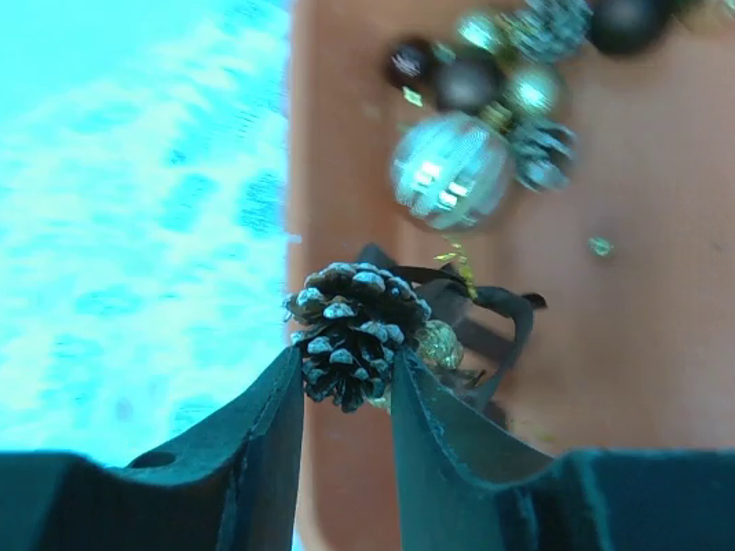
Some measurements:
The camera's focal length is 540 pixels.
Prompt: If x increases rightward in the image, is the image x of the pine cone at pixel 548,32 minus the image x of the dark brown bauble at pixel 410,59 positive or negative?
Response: positive

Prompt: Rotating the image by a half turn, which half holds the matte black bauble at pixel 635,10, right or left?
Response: left

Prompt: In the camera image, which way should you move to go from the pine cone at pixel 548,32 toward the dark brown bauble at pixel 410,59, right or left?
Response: left

